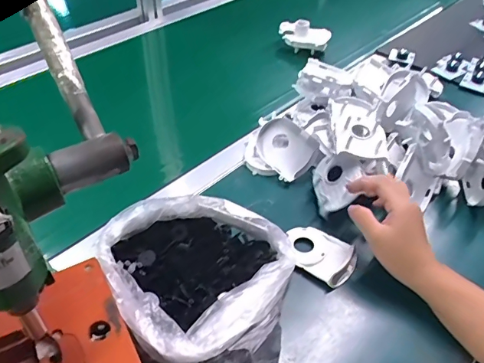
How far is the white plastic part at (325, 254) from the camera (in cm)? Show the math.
Endpoints: (286, 233), (355, 266)
Physical span ~ 8.8 cm
Span in pixels = sqrt((355 - 286)**2 + (266 - 233)**2) = 76 px
Focal length ~ 440 px
Distance = focal length * physical span / span in pixels = 440 * 8.8 / 76 = 50.9 cm
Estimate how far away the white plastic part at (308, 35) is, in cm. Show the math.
Endpoints: (278, 33), (331, 33)
Physical span ~ 10.4 cm
Span in pixels = 331 - 278 = 53 px
Distance = focal length * physical span / span in pixels = 440 * 10.4 / 53 = 86.3 cm
